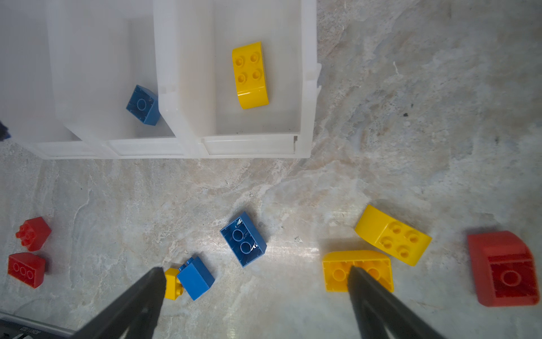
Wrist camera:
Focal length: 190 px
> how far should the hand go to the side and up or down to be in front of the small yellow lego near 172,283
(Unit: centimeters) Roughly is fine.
11 centimetres to the left and 15 centimetres down
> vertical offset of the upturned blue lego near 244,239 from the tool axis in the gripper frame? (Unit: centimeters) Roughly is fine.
8 centimetres down
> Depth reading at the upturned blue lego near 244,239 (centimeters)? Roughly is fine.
22 centimetres
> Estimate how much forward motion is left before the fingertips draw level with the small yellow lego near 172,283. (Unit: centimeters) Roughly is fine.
10 centimetres
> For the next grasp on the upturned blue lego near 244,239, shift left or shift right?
left
